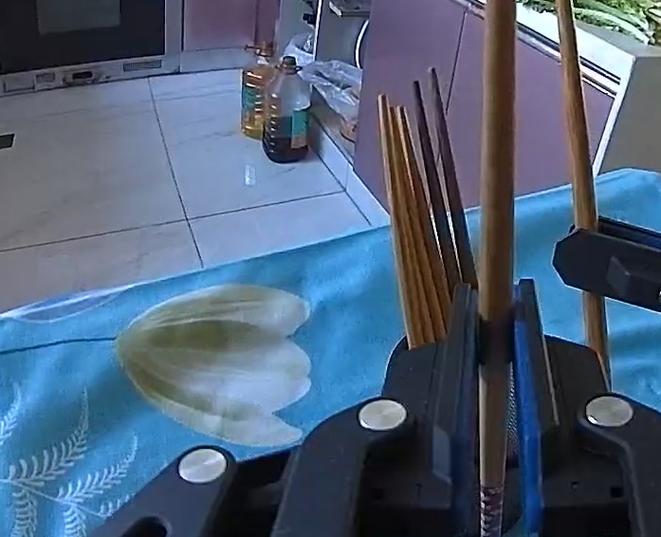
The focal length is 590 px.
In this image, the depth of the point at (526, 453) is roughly 0.078 metres.
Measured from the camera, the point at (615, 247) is 0.157 metres away.
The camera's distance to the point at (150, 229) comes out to 1.621 metres.
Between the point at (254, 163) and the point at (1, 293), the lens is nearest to the point at (1, 293).
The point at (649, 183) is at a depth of 0.544 metres.
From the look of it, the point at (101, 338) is 0.356 metres from the camera.
